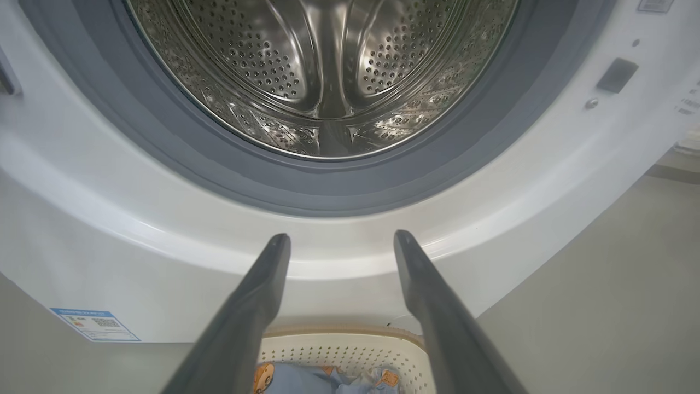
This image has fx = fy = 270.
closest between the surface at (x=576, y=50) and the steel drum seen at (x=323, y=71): The surface at (x=576, y=50).
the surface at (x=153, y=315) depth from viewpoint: 12.8 inches.
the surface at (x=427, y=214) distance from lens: 10.4 inches.
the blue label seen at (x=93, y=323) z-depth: 13.0 inches.
